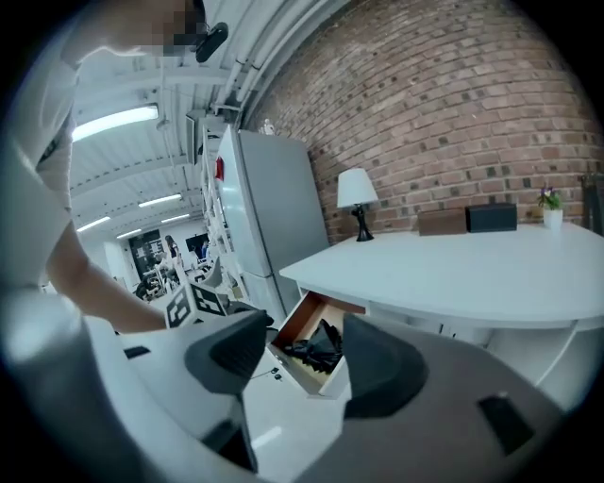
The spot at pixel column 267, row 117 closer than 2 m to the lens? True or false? True.
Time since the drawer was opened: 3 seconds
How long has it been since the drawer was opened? It has been 3 seconds since the drawer was opened.
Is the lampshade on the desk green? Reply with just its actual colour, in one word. White
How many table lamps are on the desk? There is one table lamp on the desk.
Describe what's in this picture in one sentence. A gripper is in front of a white desk with an open drawer holding something black, with a brick wall behind it and a person on the left.
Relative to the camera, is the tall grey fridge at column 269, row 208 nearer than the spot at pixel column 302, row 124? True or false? True.
